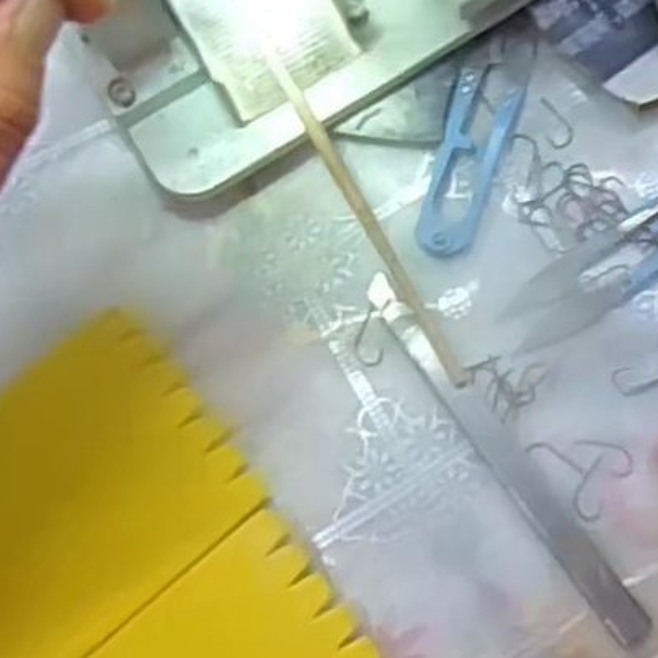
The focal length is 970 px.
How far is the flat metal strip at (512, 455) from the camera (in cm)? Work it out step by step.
Edges: (374, 280), (643, 645)
Actual size ~ 14.3 cm
Size in pixels = sqrt((643 - 374)**2 + (645 - 280)**2) = 453 px
Distance = focal length * actual size / size in pixels = 970 * 14.3 / 453 = 30.6 cm
